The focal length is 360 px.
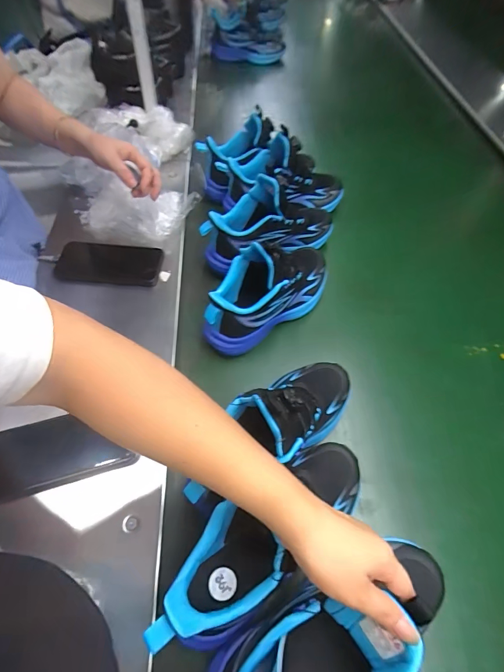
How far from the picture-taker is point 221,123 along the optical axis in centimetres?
107.5

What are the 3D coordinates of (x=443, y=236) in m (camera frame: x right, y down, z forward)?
(0.504, -0.261, 0.937)

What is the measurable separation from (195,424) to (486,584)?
1.349ft

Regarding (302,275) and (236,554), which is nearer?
(236,554)

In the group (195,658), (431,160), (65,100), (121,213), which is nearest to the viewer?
(195,658)

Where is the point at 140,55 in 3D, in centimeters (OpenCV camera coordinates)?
(-24.5, -61.6, 78.3)

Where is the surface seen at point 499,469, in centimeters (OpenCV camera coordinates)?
(32.2, 17.3, 46.8)

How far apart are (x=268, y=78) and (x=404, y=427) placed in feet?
3.782

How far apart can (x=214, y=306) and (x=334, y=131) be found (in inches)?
34.33

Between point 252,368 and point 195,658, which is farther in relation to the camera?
point 252,368

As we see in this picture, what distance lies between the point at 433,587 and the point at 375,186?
117.8 centimetres

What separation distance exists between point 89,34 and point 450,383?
1368mm

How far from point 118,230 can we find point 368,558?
0.620 meters

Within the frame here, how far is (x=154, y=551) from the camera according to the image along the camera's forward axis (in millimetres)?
388

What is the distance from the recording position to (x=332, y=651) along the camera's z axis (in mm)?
316

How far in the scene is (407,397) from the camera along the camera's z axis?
531mm

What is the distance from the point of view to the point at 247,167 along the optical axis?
0.679 meters

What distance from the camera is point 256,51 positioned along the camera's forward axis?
123.8cm

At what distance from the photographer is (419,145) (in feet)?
3.865

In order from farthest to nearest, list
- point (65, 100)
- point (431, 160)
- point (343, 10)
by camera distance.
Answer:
point (343, 10) > point (431, 160) > point (65, 100)

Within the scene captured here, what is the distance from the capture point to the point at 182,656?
358mm

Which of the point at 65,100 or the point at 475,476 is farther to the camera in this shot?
the point at 65,100

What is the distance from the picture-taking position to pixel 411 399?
528 mm
